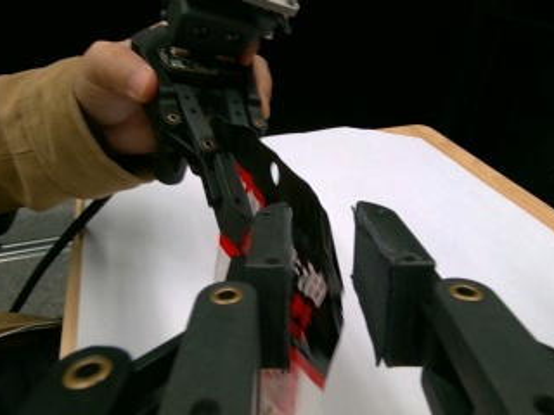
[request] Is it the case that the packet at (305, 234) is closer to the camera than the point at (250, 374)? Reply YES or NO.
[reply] NO
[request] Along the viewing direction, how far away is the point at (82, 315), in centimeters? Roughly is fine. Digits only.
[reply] 31
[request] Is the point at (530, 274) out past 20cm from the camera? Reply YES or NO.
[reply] YES
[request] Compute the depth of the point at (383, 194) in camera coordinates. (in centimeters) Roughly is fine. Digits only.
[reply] 47
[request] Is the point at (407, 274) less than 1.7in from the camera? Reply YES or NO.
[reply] NO
